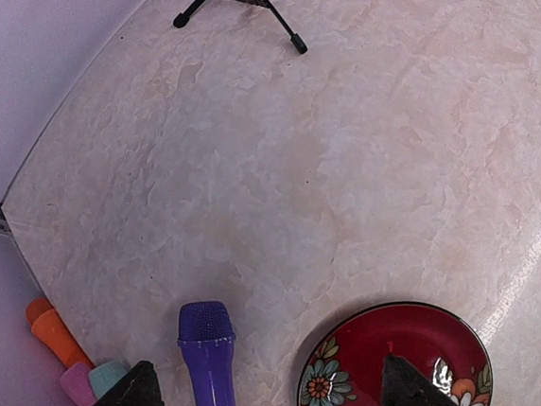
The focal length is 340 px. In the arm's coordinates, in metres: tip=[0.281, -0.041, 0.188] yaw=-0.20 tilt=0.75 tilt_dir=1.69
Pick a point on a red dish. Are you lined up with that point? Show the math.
Red dish: pixel (340, 382)
Going straight down, the gripper lands at: (332, 324)
Offset right in the picture ≈ 0.007 m
Offset up in the picture ≈ -0.049 m
Picture right, in the arm's axes = (cos(yaw), sin(yaw)) = (cos(-0.20), sin(-0.20)) = (0.980, -0.199)
Picture up, in the arm's axes = (-sin(yaw), cos(yaw)) = (0.199, 0.980)
Move = offset right * picture right + offset up * picture up = 0.007 * (0.980, -0.199) + (-0.049) * (0.199, 0.980) = (-0.003, -0.049) m
Goal = tip + move = (0.281, -0.041) + (-0.003, -0.049) = (0.278, -0.090) m
Distance to move = sqrt((-0.003)^2 + (-0.049)^2) = 0.049 m
Lined up (within 0.02 m)? 0.049 >= 0.02, so no
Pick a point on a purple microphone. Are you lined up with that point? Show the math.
Purple microphone: pixel (207, 337)
Going straight down, the gripper lands at: (332, 324)
Offset right in the picture ≈ -0.091 m
Offset up in the picture ≈ -0.006 m
Picture right, in the arm's axes = (cos(yaw), sin(yaw)) = (cos(-0.20), sin(-0.20)) = (0.980, -0.199)
Picture up, in the arm's axes = (-sin(yaw), cos(yaw)) = (0.199, 0.980)
Move = offset right * picture right + offset up * picture up = -0.091 * (0.980, -0.199) + (-0.006) * (0.199, 0.980) = (-0.090, 0.012) m
Goal = tip + move = (0.281, -0.041) + (-0.090, 0.012) = (0.191, -0.029) m
Distance to move = sqrt((-0.090)^2 + 0.012^2) = 0.091 m
Lined up (within 0.02 m)? 0.091 >= 0.02, so no
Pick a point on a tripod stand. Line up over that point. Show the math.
Tripod stand: pixel (181, 20)
Going straight down, the gripper lands at: (332, 324)
Offset right in the picture ≈ -0.159 m
Offset up in the picture ≈ 0.367 m
Picture right, in the arm's axes = (cos(yaw), sin(yaw)) = (cos(-0.20), sin(-0.20)) = (0.980, -0.199)
Picture up, in the arm's axes = (-sin(yaw), cos(yaw)) = (0.199, 0.980)
Move = offset right * picture right + offset up * picture up = -0.159 * (0.980, -0.199) + 0.367 * (0.199, 0.980) = (-0.083, 0.391) m
Goal = tip + move = (0.281, -0.041) + (-0.083, 0.391) = (0.198, 0.350) m
Distance to move = sqrt((-0.083)^2 + 0.391^2) = 0.400 m
Already lined up (within 0.02 m)? 0.400 >= 0.02, so no
